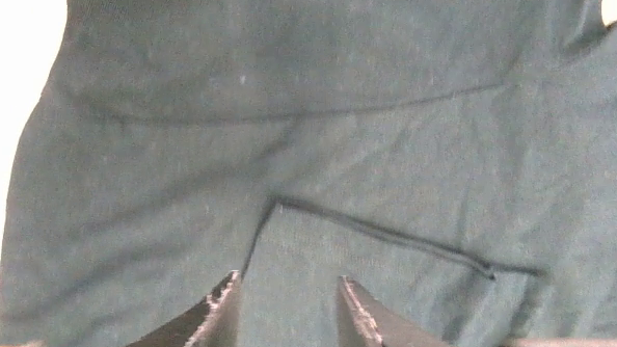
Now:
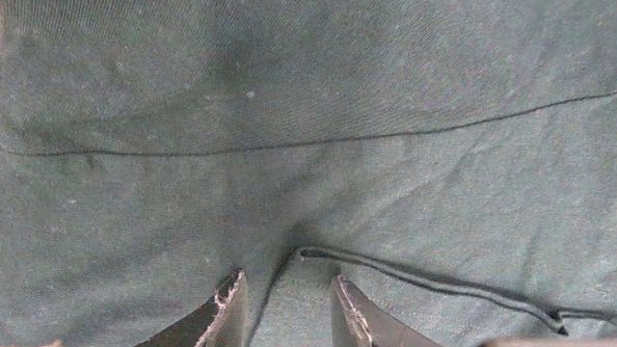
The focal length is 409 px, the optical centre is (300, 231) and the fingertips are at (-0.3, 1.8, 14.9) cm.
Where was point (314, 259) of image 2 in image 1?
[290, 212]
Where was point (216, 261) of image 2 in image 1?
[213, 211]
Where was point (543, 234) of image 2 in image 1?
[470, 197]
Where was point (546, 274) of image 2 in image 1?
[477, 232]
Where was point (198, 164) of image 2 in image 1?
[203, 131]
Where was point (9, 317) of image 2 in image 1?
[45, 257]
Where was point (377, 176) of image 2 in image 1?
[337, 144]
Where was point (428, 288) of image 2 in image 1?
[383, 240]
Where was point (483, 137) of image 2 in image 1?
[415, 116]
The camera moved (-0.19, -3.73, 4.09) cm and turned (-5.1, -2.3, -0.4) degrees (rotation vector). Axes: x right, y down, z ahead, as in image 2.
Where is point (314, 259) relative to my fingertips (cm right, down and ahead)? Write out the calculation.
In image 1: (290, 212)
Lens distortion: small
Corrected for the turn = (290, 212) rotated by (5.1, 2.3, 0.4) degrees = (307, 175)
Shift in y = 175 - 259 = -84 px
Pixels from centre = 175 - 231 = -56 px
Depth = (focal length * move down - pixels from centre * move ahead) / shift = (409 * (-3.73) - (-56) * 4.09) / (-84) = (-1525.57 - (-229.04)) / (-84) = -1296.53 / (-84) = 15.4 cm
Right of the camera = (x - centre x) * depth / focal length = (314 - 300) * 15.4 / 409 = 0.5 cm
Down from the camera = (y - centre y) * depth / focal length = (259 - 231) * 15.4 / 409 = 1.1 cm
Offset = (right, down, depth) - fingertips = (0.5, 1.1, 15.4) - (-0.3, 1.8, 14.9) = (0.8, -0.7, 0.5) cm
Between the fingers? maybe
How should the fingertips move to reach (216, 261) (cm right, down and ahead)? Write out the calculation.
In image 1: (213, 211)
Lens distortion: small
Corrected for the turn = (213, 211) rotated by (5.1, 2.3, 0.4) degrees = (230, 174)
Shift in y = 174 - 261 = -87 px
Pixels from centre = 174 - 231 = -57 px
Depth = (focal length * move down - pixels from centre * move ahead) / shift = (409 * (-3.73) - (-57) * 4.09) / (-87) = (-1525.57 - (-233.13)) / (-87) = -1292.44 / (-87) = 14.9 cm
Right of the camera = (x - centre x) * depth / focal length = (216 - 300) * 14.9 / 409 = -3.1 cm
Down from the camera = (y - centre y) * depth / focal length = (261 - 231) * 14.9 / 409 = 1.1 cm
Offset = (right, down, depth) - fingertips = (-3.1, 1.1, 14.9) - (-0.3, 1.8, 14.9) = (-2.8, -0.7, 0.0) cm
Between the fingers? maybe
